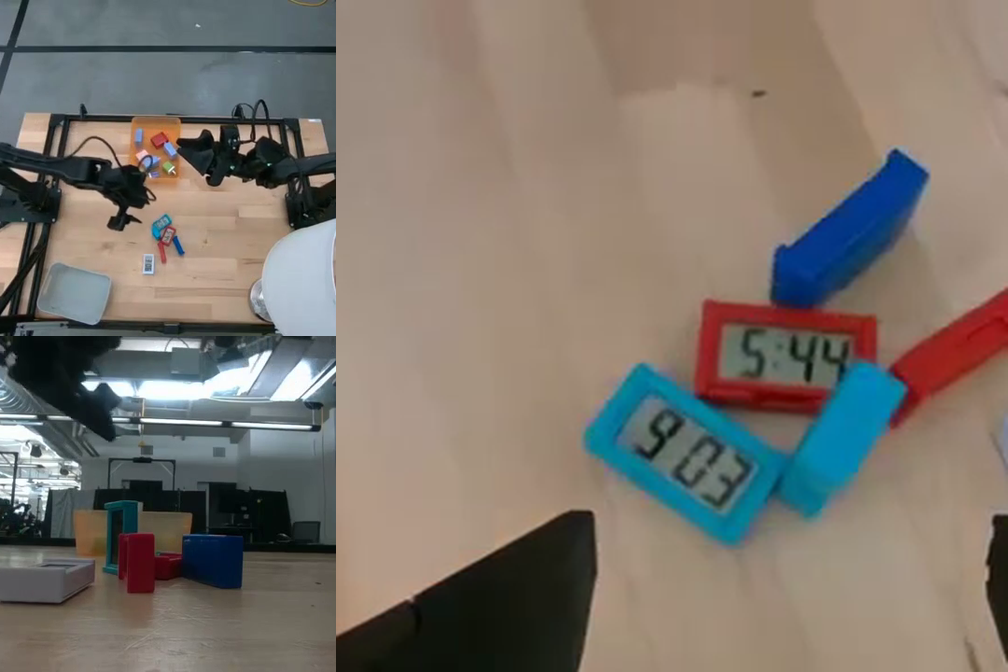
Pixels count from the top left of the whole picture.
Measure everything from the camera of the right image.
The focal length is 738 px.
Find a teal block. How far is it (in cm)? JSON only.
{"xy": [845, 436], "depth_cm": 20.4}
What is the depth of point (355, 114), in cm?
30.4
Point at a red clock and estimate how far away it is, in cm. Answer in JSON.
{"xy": [784, 359], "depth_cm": 25.7}
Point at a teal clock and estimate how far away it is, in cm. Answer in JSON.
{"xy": [684, 455], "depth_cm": 24.6}
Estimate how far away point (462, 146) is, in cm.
30.0
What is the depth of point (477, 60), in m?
0.314
